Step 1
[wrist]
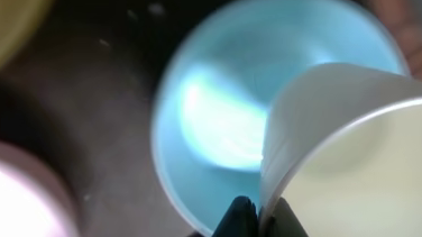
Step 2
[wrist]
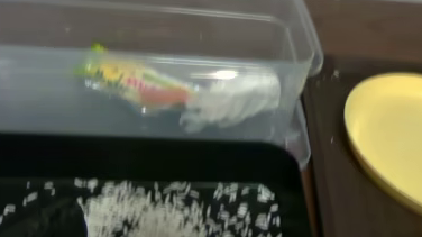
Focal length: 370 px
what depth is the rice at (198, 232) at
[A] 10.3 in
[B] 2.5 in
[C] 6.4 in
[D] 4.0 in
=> A
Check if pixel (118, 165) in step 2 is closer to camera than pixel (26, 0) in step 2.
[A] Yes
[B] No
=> A
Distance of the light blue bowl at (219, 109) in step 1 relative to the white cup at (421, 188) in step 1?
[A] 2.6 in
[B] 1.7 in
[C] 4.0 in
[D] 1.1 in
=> C
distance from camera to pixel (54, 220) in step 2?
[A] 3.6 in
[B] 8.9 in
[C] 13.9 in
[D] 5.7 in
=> A
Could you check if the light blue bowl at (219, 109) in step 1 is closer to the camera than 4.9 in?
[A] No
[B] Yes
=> A
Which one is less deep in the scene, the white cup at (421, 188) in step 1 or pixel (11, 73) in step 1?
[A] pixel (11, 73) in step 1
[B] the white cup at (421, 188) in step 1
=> B
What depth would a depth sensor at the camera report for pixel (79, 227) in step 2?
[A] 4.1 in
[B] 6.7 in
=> A
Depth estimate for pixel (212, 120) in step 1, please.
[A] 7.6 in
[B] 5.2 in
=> A
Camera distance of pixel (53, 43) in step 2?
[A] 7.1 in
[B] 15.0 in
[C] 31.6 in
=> B
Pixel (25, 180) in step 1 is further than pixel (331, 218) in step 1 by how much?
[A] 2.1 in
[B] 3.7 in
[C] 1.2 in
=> A
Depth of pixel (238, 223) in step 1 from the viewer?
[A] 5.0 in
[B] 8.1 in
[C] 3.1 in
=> C
